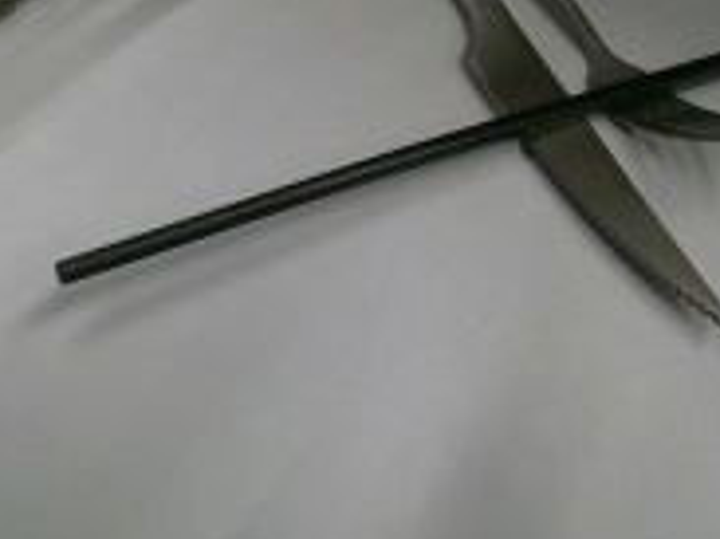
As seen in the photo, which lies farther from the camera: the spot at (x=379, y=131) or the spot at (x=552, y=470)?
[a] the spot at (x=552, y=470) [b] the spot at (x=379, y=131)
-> b
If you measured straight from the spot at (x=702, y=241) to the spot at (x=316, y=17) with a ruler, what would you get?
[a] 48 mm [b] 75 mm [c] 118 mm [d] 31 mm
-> c
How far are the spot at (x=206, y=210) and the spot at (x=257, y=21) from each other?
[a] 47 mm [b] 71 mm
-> b
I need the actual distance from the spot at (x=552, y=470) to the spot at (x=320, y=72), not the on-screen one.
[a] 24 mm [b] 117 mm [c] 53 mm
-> b
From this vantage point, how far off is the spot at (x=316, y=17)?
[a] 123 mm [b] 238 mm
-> b
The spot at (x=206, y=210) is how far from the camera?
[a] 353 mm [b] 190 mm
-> b
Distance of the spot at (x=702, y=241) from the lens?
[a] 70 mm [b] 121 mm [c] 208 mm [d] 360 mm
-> c
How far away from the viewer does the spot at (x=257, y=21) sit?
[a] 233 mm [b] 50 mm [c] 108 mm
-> a
